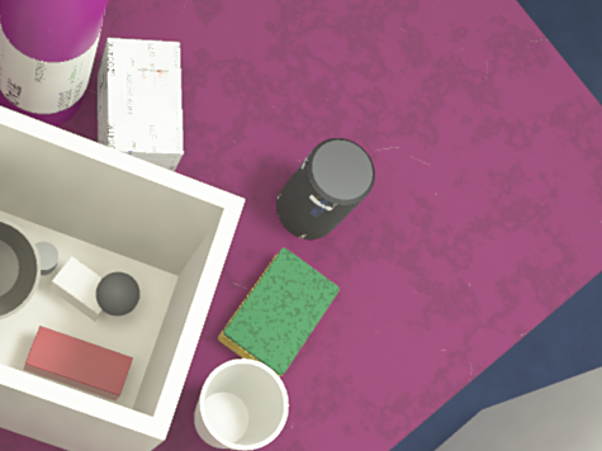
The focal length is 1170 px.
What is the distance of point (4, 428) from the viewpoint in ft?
3.444

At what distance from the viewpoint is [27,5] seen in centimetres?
91.7

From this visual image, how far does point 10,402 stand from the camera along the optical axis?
2.982 feet

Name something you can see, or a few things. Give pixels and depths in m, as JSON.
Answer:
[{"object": "cup", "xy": [241, 406], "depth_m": 1.109}, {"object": "can", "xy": [325, 188], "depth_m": 1.067}]

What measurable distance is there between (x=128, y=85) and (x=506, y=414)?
3.228 feet

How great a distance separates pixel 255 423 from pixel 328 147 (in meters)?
0.263

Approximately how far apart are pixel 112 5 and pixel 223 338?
0.365m

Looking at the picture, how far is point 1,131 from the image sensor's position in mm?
916

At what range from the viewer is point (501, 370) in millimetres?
2067

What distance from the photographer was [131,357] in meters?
1.063

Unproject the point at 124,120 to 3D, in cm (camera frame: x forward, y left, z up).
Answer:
(107.0, 16.1, 9.6)

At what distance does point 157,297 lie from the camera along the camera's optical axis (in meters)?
1.119

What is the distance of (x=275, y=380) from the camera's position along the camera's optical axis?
1.035 m

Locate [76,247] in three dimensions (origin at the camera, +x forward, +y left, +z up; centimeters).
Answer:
(111.2, 21.3, -2.1)
